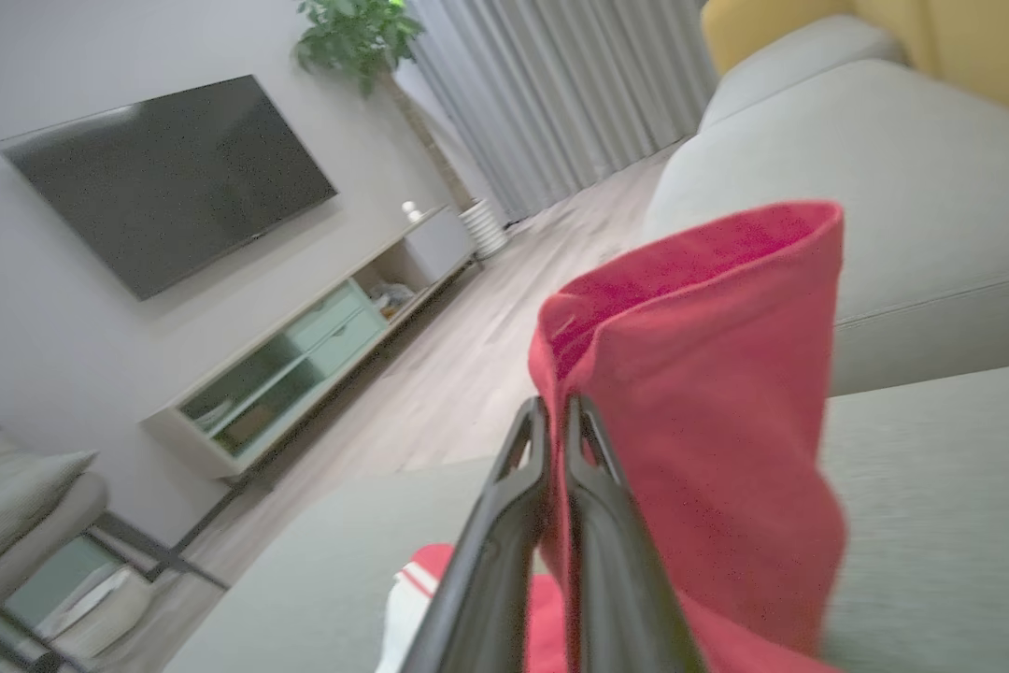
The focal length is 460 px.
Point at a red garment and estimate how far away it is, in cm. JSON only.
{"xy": [702, 393], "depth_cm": 13.4}
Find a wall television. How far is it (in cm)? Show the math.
Position in the image: (169, 177)
Opposite edges: (130, 104), (215, 261)
Span in pixels = √((215 − 130)² + (261 − 104)²) = 179 px
Actual span ≈ 72.9 cm
Distance = focal length × actual span ÷ span in pixels = 460 × 72.9 ÷ 179 = 187.3 cm
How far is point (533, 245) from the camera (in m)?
2.926
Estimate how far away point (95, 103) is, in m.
1.809
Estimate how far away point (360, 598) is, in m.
0.371
